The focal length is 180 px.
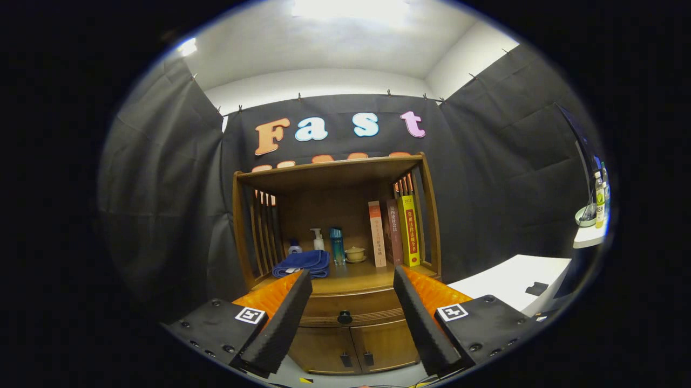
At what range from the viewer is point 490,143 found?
107.1 centimetres

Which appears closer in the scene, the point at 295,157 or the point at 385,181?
the point at 385,181

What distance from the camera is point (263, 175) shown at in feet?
1.636

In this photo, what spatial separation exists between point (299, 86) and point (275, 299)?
2262 mm

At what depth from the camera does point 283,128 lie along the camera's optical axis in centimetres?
129.6

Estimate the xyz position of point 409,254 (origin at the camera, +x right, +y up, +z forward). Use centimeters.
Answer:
(20.8, -21.8, 57.6)

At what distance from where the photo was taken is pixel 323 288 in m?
0.467

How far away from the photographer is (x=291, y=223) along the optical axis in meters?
0.830

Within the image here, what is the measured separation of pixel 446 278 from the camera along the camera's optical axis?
1126 millimetres

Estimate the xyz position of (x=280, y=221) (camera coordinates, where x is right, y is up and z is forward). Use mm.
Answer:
(-350, -117, 826)

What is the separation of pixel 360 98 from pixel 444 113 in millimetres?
960

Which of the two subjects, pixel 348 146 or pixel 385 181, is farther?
pixel 348 146

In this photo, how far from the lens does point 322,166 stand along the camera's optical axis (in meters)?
0.505

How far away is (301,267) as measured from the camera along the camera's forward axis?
567 mm

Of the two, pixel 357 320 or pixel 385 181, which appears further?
pixel 385 181

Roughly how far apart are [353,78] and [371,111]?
0.887 m

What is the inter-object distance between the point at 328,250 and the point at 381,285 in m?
0.411
